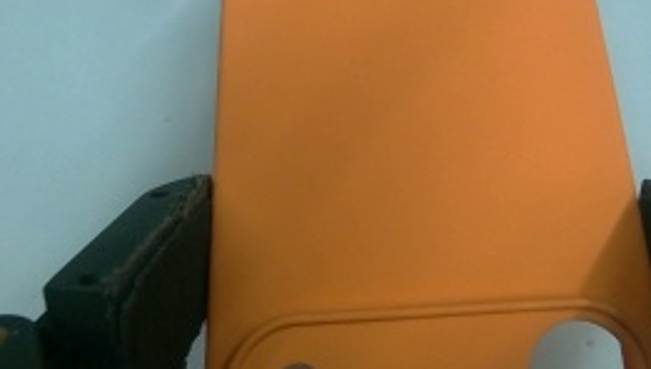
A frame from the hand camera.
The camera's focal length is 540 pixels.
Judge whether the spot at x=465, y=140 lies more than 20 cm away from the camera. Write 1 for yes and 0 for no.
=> 0
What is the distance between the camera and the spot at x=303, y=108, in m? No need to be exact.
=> roughly 0.09 m
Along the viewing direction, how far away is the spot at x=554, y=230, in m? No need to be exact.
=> roughly 0.08 m
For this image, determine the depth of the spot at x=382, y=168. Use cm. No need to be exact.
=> roughly 9 cm
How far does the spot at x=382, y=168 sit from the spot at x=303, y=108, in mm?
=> roughly 17 mm
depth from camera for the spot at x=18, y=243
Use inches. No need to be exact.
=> roughly 6 in
